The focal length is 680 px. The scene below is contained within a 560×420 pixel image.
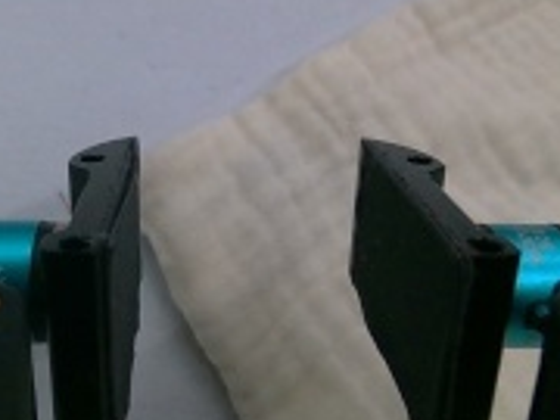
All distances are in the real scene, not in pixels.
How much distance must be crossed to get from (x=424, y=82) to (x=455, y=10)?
0.092ft

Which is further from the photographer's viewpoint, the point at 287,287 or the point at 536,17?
the point at 536,17

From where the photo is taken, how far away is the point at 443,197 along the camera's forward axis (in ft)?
0.292

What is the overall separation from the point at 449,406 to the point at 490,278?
0.015 metres

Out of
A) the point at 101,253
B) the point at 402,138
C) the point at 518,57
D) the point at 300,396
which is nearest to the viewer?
the point at 101,253

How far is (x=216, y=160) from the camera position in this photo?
0.451ft

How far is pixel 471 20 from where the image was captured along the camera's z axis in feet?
0.581

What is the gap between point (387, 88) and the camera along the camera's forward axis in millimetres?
159

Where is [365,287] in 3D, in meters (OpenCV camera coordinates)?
(0.012, 0.011, 0.101)

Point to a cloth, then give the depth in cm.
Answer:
(524,147), 16.1 cm

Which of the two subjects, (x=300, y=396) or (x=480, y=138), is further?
(x=480, y=138)

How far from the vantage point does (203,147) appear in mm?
138

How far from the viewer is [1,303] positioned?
6.7cm

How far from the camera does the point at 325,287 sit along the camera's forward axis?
0.430ft

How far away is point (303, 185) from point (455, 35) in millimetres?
64

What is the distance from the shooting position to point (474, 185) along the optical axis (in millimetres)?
152

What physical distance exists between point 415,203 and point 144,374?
0.184 feet

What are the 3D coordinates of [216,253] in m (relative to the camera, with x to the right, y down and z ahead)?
(-0.012, 0.008, 0.128)
